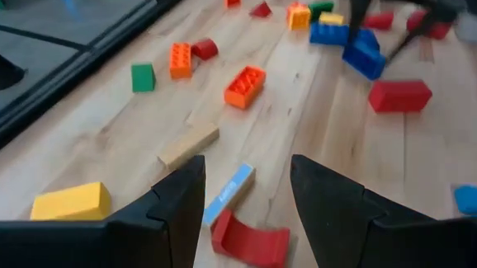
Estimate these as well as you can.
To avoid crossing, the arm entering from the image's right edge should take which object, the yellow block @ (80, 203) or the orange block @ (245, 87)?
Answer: the orange block
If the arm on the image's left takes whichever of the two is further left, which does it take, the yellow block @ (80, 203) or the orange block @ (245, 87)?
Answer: the yellow block
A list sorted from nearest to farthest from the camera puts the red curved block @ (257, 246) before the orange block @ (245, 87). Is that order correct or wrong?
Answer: correct
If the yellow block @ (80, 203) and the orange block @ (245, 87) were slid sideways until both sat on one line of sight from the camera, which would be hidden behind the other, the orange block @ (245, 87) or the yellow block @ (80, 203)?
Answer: the orange block
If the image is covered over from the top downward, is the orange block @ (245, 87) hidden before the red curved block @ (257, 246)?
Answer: yes
